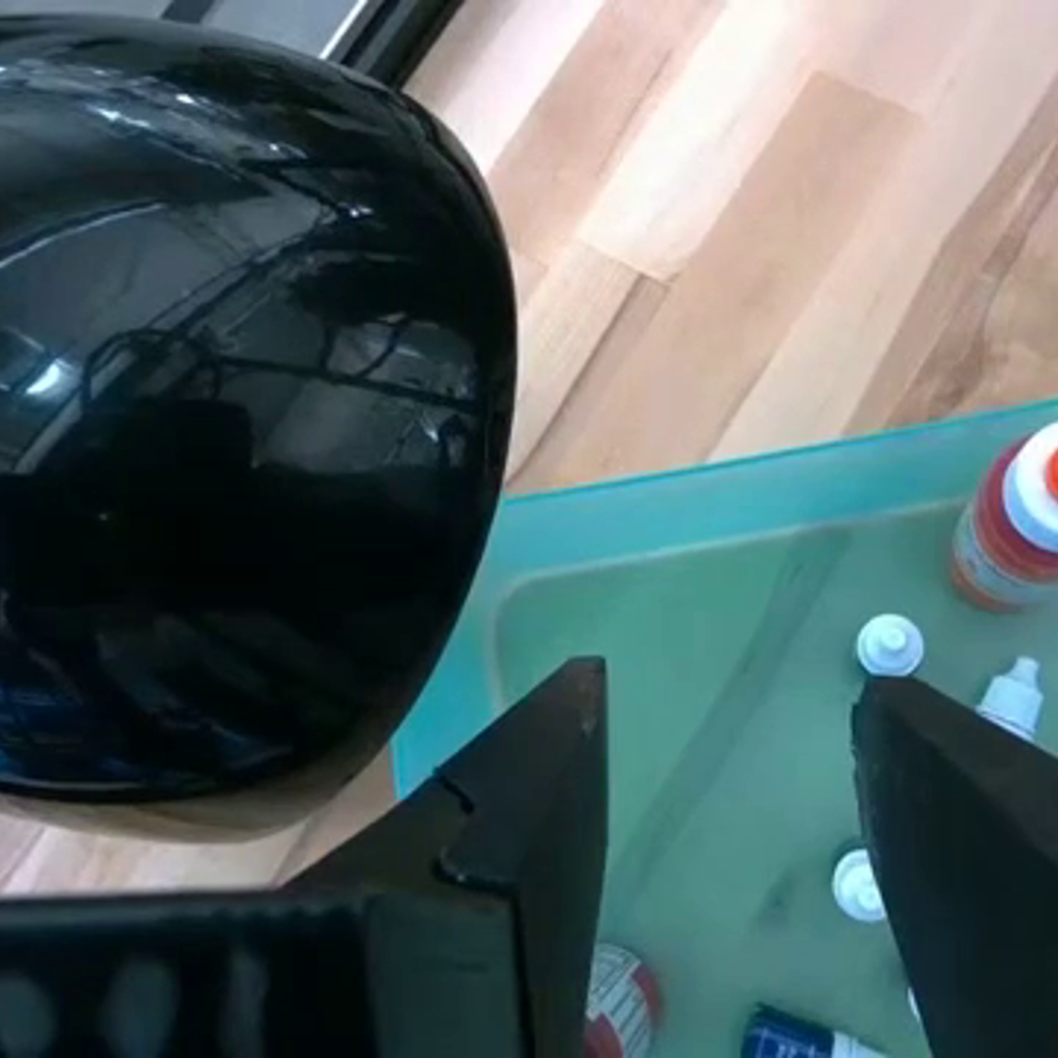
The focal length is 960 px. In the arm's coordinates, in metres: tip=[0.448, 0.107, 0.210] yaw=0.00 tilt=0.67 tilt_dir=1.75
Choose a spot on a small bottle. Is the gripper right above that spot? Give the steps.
Small bottle: pixel (1047, 518)
Going straight down, the gripper lands at: (778, 790)
Error right in the picture: about 0.061 m
Error up in the picture: about 0.050 m
Picture right, in the arm's axes = (cos(yaw), sin(yaw)) = (cos(0.00), sin(0.00)) = (1.000, 0.000)
Picture up, in the arm's axes = (-sin(yaw), cos(yaw)) = (0.000, 1.000)
Move = error right * picture right + error up * picture up = 0.061 * (1.000, 0.000) + 0.050 * (0.000, 1.000) = (0.061, 0.050) m
New position = tip + move = (0.448, 0.107) + (0.061, 0.050) = (0.509, 0.157) m
Distance to move = sqrt(0.061^2 + 0.050^2) = 0.079 m
Lined up (within 0.02 m)? 0.079 >= 0.02, so no
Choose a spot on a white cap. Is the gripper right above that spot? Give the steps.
White cap: pixel (891, 645)
Going straight down, the gripper lands at: (778, 790)
Error right in the picture: about 0.033 m
Error up in the picture: about 0.037 m
Picture right, in the arm's axes = (cos(yaw), sin(yaw)) = (cos(0.00), sin(0.00)) = (1.000, 0.000)
Picture up, in the arm's axes = (-sin(yaw), cos(yaw)) = (0.000, 1.000)
Move = error right * picture right + error up * picture up = 0.033 * (1.000, 0.000) + 0.037 * (0.000, 1.000) = (0.033, 0.037) m
New position = tip + move = (0.448, 0.107) + (0.033, 0.037) = (0.481, 0.144) m
Distance to move = sqrt(0.033^2 + 0.037^2) = 0.050 m
Lined up (within 0.02 m)? 0.050 >= 0.02, so no
